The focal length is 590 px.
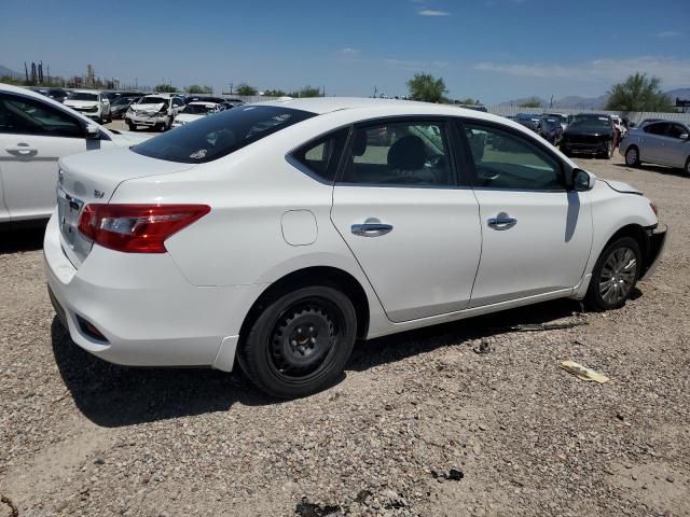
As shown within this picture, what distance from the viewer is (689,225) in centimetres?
959

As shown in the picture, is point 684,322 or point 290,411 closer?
point 290,411

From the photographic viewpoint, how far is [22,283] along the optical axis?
5113 mm

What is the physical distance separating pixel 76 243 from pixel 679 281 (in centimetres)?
592

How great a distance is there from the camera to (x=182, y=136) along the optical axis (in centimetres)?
376

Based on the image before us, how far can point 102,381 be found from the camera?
3512mm

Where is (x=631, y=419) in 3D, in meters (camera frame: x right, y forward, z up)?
(1.69, 3.48, -0.95)

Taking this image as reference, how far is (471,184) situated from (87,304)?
95.1 inches

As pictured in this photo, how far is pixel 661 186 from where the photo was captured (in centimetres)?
1524

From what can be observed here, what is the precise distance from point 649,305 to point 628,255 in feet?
2.47

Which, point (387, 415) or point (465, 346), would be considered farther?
point (465, 346)

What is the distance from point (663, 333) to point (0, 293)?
5.47 m

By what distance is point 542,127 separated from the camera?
1119 inches

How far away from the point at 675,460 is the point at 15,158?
5930 mm

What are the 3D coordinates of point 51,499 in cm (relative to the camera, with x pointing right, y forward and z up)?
(-127, 255, -104)

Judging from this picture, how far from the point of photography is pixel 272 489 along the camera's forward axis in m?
2.69

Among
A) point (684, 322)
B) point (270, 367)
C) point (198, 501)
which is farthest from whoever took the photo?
point (684, 322)

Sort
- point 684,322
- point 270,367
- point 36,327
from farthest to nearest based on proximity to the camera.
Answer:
point 684,322 → point 36,327 → point 270,367

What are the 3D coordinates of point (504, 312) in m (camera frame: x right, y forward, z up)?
(1.36, 5.07, -0.47)

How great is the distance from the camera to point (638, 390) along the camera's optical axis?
3.85m

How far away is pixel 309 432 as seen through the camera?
124 inches

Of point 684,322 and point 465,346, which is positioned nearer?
point 465,346

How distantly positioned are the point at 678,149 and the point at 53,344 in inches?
772
